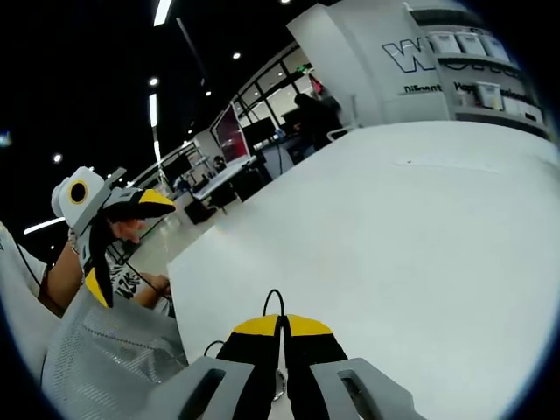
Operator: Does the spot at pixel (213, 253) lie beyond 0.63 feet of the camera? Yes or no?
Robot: yes
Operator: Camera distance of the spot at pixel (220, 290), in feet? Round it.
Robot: 1
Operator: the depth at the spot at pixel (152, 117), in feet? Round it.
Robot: 7
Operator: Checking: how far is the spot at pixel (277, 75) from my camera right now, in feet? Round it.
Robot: 9
